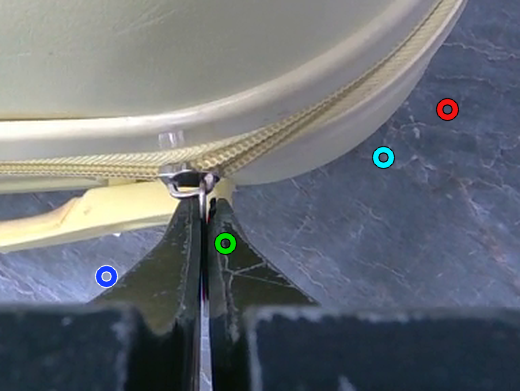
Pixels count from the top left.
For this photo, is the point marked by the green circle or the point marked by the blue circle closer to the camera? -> the point marked by the green circle
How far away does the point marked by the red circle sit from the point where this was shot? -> approx. 9 inches
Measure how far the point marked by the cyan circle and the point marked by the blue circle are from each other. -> approx. 6 inches
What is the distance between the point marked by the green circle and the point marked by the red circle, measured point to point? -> approx. 7 inches
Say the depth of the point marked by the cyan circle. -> approx. 10 inches
